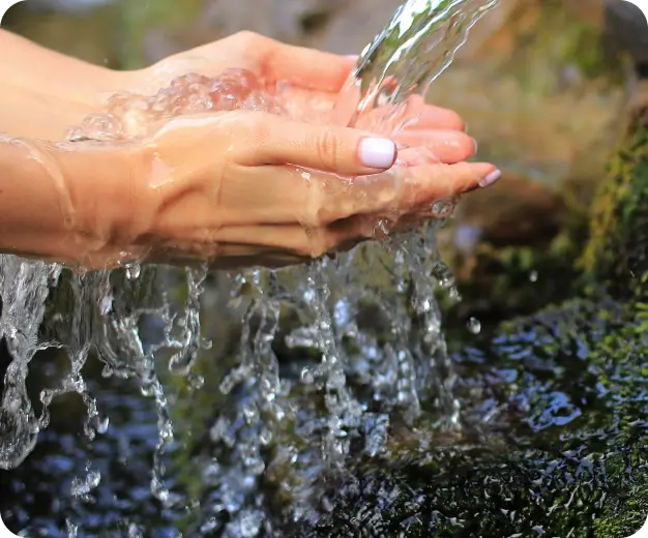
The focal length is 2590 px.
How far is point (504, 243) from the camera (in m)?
1.799
